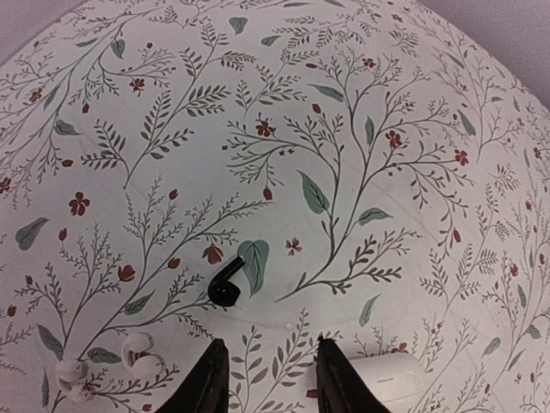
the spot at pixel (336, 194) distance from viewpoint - 8 inches
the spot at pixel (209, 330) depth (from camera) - 6 inches
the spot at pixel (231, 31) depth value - 10 inches
